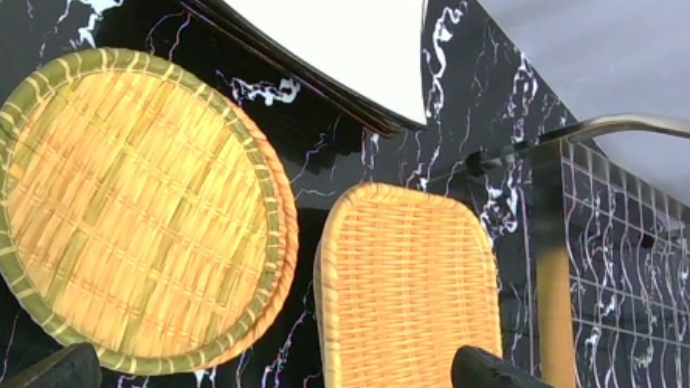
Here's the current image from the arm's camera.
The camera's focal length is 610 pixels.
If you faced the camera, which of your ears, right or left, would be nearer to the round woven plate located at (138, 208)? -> right
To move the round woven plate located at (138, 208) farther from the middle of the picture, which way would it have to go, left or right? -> left
